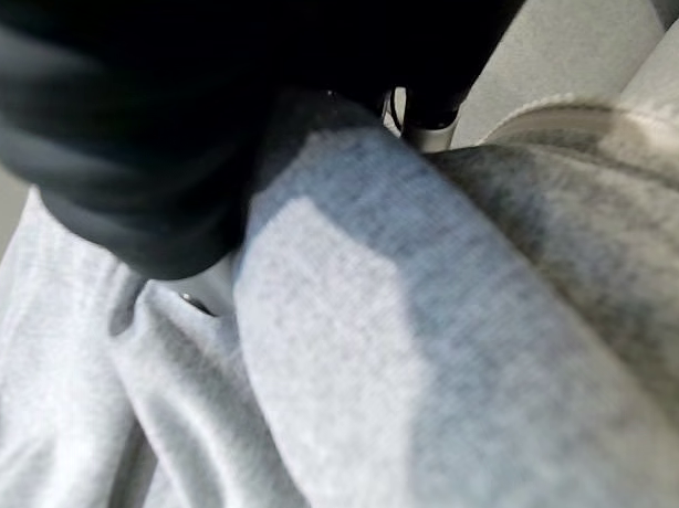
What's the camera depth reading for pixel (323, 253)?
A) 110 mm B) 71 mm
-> B
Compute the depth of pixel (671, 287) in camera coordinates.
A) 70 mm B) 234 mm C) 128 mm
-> A
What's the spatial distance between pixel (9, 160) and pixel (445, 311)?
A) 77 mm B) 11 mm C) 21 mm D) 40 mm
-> A
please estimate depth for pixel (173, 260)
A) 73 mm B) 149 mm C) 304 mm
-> A
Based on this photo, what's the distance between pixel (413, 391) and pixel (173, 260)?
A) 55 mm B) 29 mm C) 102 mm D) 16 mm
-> A
